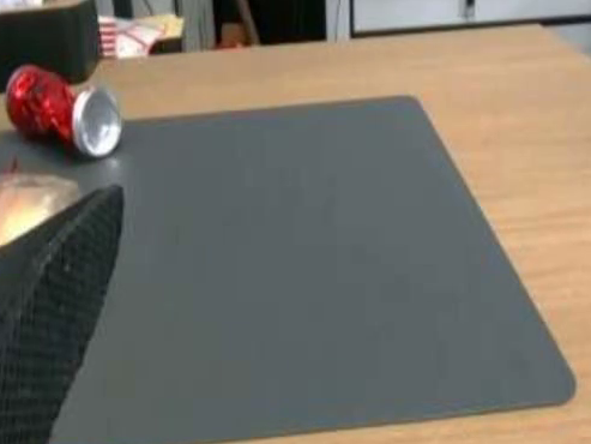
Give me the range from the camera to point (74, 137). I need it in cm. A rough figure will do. about 53 cm
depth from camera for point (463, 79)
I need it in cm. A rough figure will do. about 65 cm
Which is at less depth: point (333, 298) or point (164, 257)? point (333, 298)
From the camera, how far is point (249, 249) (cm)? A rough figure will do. about 40 cm
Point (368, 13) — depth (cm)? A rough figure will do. about 291 cm
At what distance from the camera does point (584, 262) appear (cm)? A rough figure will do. about 36 cm
